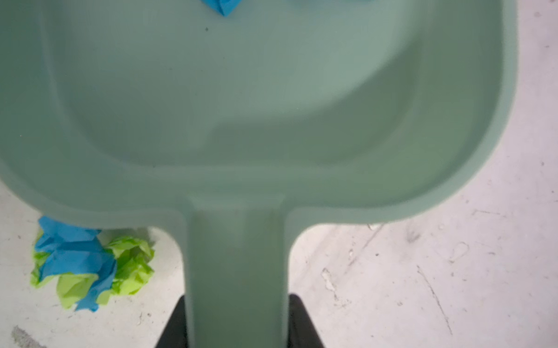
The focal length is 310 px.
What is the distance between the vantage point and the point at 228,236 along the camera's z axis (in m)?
0.08

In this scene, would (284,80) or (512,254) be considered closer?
(284,80)

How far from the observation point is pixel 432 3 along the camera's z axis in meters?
0.10

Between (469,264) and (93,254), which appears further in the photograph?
(469,264)

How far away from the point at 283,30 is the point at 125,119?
60 mm

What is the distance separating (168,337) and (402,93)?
9.6 cm

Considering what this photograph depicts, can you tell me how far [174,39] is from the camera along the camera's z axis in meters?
0.10

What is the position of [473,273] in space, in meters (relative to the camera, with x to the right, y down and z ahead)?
(0.087, 0.040, 0.160)

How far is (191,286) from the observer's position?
77mm

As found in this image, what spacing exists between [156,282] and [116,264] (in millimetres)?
29

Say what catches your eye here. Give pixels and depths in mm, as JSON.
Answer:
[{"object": "pale green dustpan", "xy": [237, 93], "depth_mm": 104}]

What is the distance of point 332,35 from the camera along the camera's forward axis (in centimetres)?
10.3

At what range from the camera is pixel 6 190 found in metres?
0.12

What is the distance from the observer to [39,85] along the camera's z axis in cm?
8.8

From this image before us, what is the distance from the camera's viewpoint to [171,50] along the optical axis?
0.10 metres

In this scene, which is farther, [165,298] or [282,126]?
[165,298]

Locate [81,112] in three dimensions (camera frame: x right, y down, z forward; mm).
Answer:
(-67, -19, 97)
